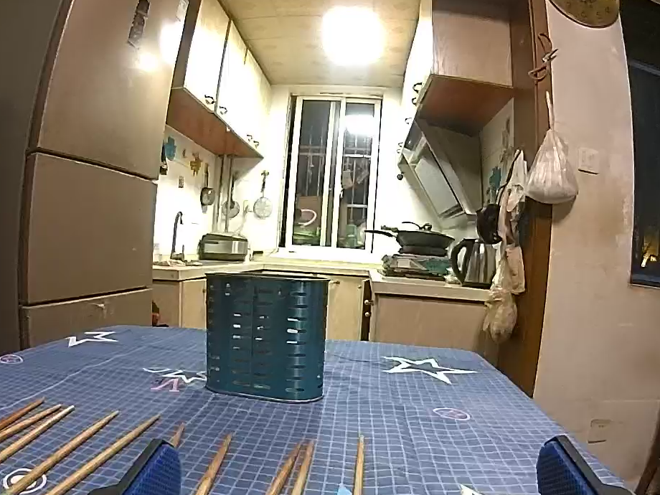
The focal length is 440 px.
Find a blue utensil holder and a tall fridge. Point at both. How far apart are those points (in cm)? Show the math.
Blue utensil holder: pixel (263, 323), depth ~ 48.6 cm
Tall fridge: pixel (64, 57), depth ~ 74.2 cm
Offset in the image plane ~ 84.2 cm
Depth offset = 74.2 - 48.6 = 25.6 cm
Distance = sqrt(offset in the image plane**2 + depth offset**2) = sqrt(84.2**2 + 25.6**2) = 88.0 cm
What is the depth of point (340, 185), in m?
3.674
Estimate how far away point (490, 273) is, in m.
1.803
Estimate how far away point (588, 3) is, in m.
1.258
